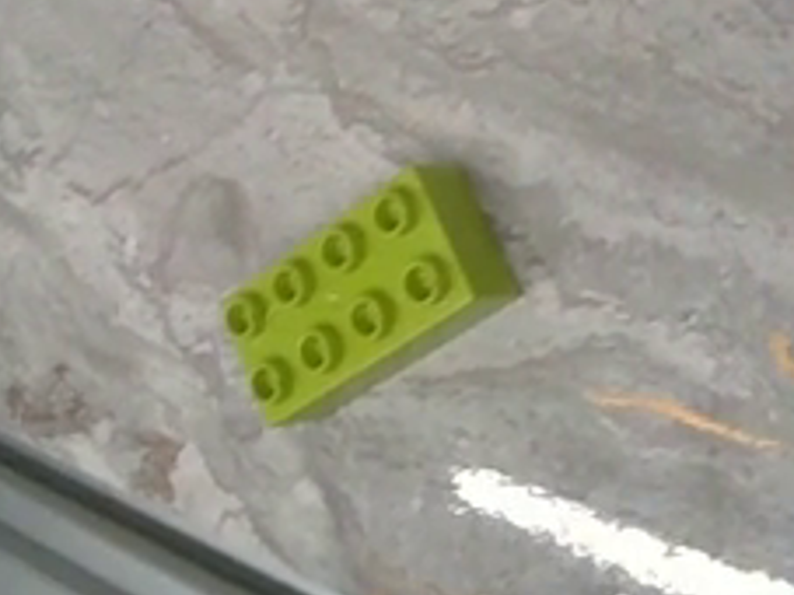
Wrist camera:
### The lime green brick located at column 400, row 271 width, in m?
Around 0.033 m across.

### Depth of the lime green brick located at column 400, row 271 from the viewer, in m?
The lime green brick located at column 400, row 271 sits about 0.282 m away.

